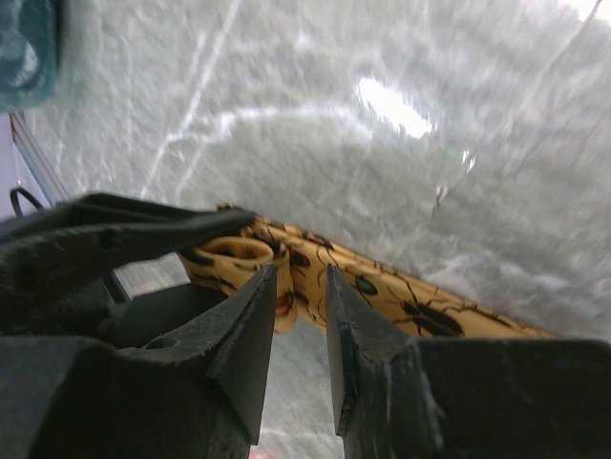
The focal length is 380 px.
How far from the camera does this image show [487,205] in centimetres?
11.7

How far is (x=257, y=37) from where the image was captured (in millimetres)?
166

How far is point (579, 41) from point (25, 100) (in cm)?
45.6

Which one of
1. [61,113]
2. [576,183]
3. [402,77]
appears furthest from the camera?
[61,113]

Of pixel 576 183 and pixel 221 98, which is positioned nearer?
pixel 576 183

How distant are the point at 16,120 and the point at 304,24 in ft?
1.871

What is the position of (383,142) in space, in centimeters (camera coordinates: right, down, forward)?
(2.6, -3.1, 13.6)

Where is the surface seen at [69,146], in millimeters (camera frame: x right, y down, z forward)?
(-260, -86, 397)

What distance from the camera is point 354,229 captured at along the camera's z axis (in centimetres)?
15.6

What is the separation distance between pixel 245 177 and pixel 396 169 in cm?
9.0

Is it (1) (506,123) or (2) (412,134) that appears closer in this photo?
(1) (506,123)

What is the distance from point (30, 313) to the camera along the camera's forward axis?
0.102 m

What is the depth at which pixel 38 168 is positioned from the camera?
51.3cm

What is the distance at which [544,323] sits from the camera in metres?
0.114

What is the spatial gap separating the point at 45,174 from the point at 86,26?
0.292 meters

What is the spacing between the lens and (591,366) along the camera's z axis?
3.2 centimetres

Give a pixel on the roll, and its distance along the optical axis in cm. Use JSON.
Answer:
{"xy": [229, 256], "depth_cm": 17.8}

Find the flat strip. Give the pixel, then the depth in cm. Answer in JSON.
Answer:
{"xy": [420, 311], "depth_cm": 13.3}

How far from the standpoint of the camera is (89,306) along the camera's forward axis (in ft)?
0.558
